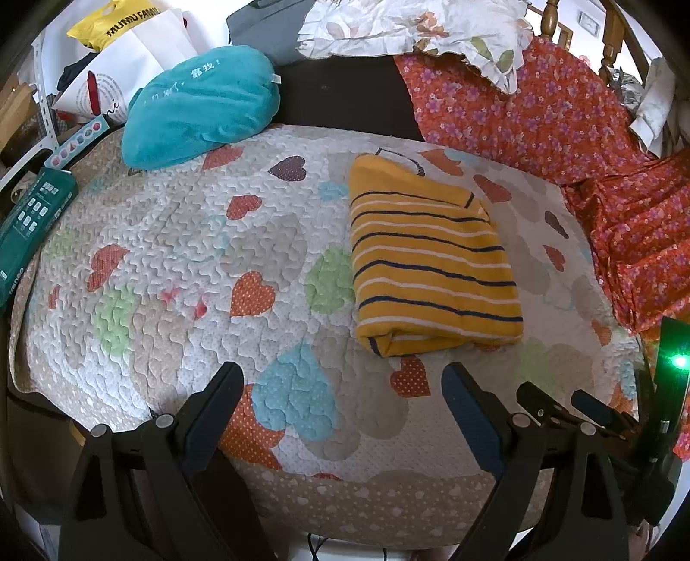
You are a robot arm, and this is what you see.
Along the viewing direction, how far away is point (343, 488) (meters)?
Approximately 0.202 meters.
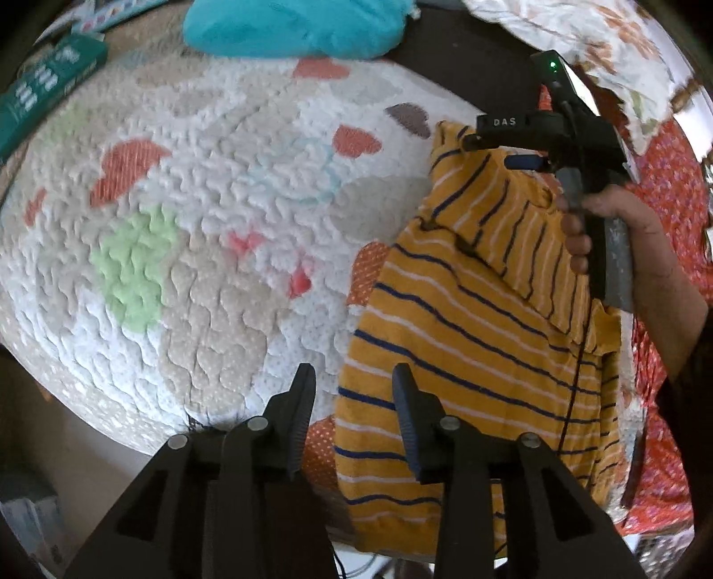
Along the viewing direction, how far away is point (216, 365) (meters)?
Approximately 0.173 meters.
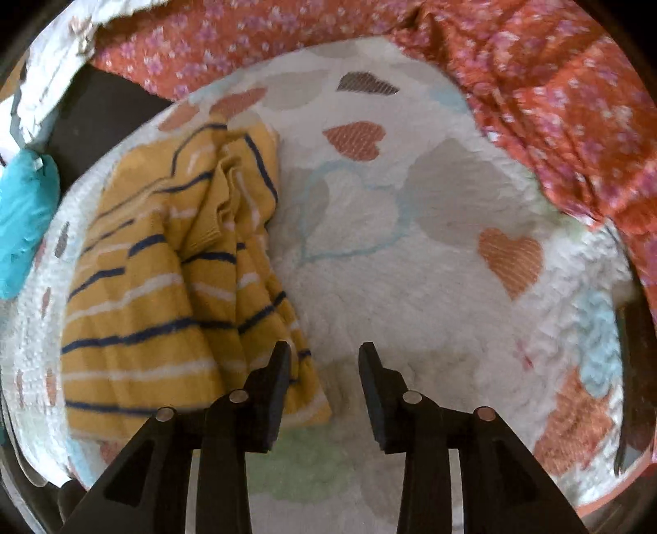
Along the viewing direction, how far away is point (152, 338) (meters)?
Approximately 0.101 meters.
